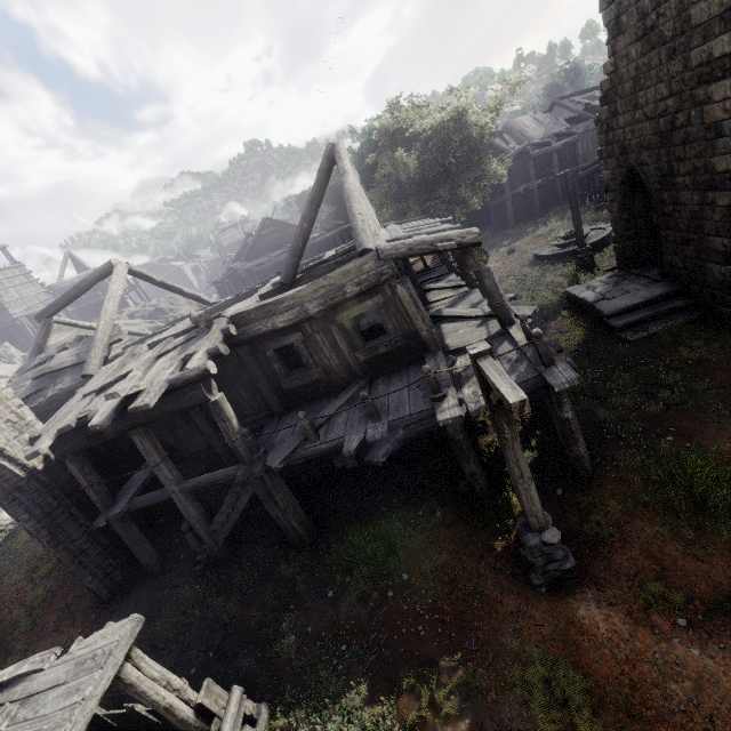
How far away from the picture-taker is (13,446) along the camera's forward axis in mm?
9445

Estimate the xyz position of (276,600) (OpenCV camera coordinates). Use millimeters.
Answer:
(-2049, 5434, 8461)

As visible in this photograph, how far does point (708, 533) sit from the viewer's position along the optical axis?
6340 mm

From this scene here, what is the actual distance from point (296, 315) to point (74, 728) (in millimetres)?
7830

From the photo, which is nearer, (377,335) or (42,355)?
(42,355)

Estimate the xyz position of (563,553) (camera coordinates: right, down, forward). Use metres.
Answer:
(3.37, 3.20, 6.22)

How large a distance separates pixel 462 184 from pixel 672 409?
18390 millimetres

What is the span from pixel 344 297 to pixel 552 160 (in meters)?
30.4

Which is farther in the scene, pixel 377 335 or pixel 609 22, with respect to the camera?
pixel 377 335

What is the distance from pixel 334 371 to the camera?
10.2m

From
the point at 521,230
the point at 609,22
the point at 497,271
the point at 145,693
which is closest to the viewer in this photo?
the point at 145,693

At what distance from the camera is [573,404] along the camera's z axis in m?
10.3

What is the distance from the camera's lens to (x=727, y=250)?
32.3 feet

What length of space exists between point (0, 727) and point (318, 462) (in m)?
7.60

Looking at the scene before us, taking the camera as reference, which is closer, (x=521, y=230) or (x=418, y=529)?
(x=418, y=529)

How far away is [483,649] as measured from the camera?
20.3ft

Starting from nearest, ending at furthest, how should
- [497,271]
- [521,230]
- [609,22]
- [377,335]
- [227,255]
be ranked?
[609,22] → [377,335] → [497,271] → [521,230] → [227,255]

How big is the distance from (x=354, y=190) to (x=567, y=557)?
9.84 metres

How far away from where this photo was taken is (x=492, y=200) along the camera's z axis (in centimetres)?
3119

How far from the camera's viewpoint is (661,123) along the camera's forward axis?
10.4 metres

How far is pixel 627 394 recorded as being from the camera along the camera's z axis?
9.70m

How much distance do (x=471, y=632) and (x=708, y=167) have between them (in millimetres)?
12539

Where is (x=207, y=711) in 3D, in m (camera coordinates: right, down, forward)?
(-2.45, 5.35, 5.66)
